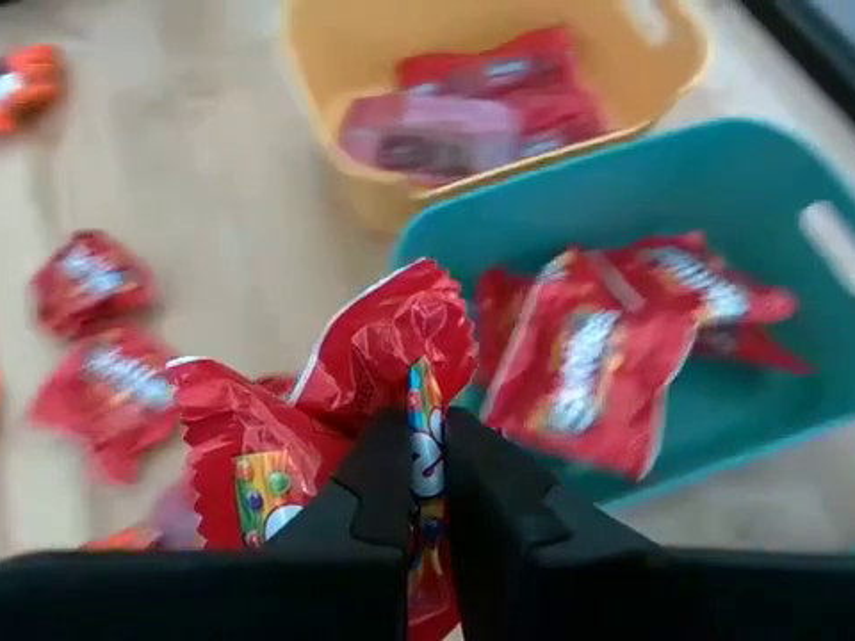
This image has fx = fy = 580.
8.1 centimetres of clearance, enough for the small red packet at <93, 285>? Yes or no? yes
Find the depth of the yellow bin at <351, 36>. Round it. 35 centimetres
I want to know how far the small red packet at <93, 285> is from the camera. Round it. 32 centimetres
